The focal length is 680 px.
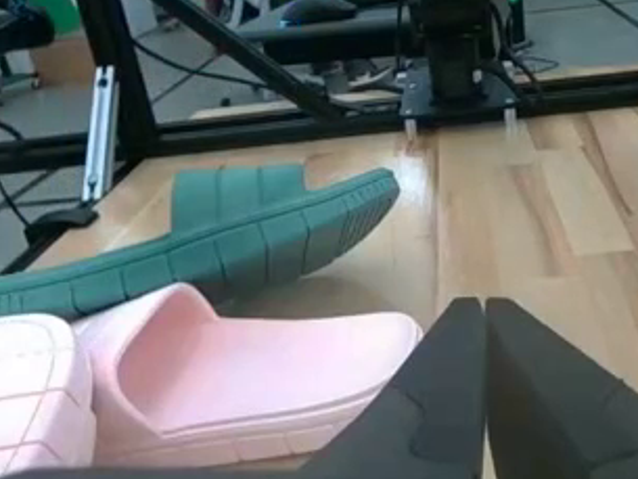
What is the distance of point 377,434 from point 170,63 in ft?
2.696

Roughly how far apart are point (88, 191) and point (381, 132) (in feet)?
1.000

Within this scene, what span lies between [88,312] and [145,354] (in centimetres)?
5.9

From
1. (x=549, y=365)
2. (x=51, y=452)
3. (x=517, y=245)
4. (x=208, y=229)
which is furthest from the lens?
(x=517, y=245)

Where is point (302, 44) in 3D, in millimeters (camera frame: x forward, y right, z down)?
(1081, -24, -309)

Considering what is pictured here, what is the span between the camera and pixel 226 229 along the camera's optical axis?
39.3 cm

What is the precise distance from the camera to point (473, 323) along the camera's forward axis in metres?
0.092

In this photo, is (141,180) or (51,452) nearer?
(51,452)

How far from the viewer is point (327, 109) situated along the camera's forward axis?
0.750m

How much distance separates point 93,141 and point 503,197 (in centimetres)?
43.3

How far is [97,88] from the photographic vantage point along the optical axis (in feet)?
2.480

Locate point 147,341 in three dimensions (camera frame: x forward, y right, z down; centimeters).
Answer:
(35.0, -8.1, 4.9)

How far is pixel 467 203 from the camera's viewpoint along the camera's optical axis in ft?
1.770

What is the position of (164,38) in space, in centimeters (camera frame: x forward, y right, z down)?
(79.5, -17.2, -22.9)

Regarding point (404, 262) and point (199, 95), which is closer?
point (404, 262)

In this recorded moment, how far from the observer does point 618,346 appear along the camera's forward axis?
1.139 feet

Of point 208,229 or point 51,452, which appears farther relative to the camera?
point 208,229

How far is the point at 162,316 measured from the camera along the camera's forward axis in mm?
369

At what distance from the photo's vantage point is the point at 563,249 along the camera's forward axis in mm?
445

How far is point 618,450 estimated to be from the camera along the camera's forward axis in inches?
2.29

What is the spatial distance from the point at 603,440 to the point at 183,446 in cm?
29.2

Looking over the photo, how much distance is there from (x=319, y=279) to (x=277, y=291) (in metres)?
0.029

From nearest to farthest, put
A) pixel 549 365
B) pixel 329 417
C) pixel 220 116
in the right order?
pixel 549 365
pixel 329 417
pixel 220 116
